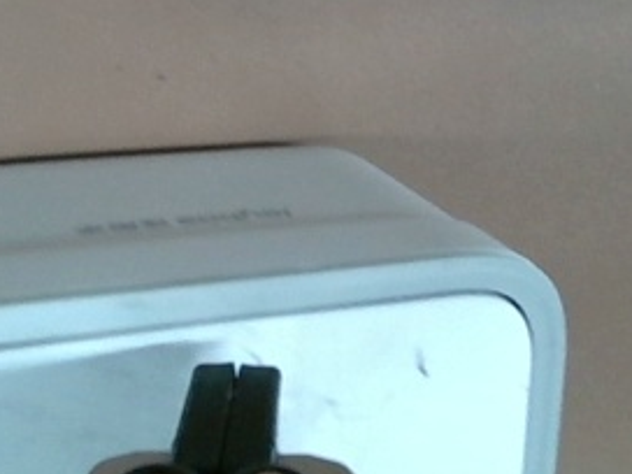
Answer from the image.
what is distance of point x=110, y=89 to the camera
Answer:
26.1 centimeters.
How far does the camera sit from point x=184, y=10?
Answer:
25.9 centimeters.
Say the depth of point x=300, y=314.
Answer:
16.7 centimeters.
